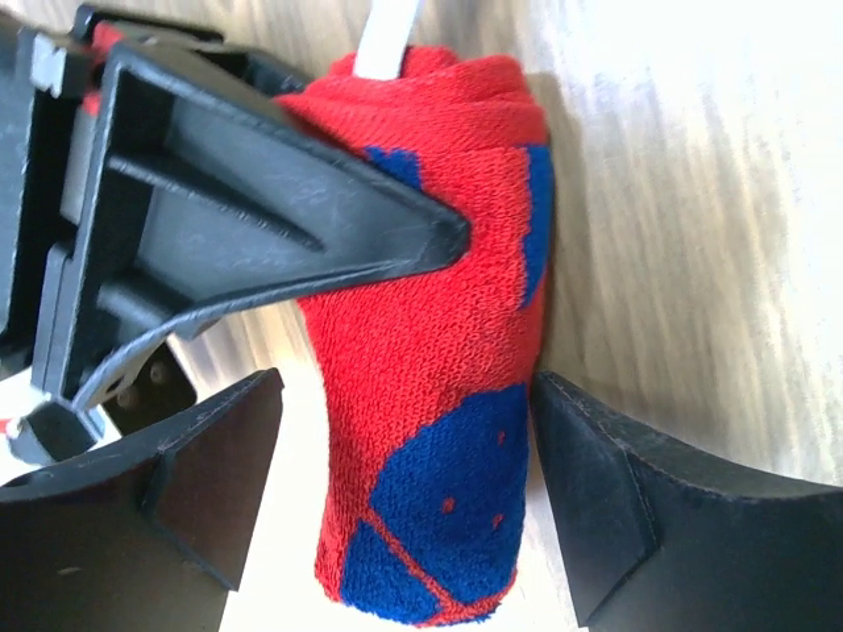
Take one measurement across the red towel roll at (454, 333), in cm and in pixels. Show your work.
True size ≈ 5.7 cm
Edges: (312, 345), (542, 327)
Size in pixels = √((542 - 312)² + (345 - 327)²) = 231 px
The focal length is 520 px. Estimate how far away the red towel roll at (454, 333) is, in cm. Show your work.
Distance from the camera = focal length · true size / size in pixels = 520 · 5.7 / 231 = 12.8 cm
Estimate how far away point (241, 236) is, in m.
0.114
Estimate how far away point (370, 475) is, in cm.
12.4
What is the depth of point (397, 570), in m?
0.123
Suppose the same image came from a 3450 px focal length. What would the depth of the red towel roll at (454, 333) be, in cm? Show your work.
Distance from the camera = focal length · true size / size in pixels = 3450 · 5.7 / 231 = 85.1 cm
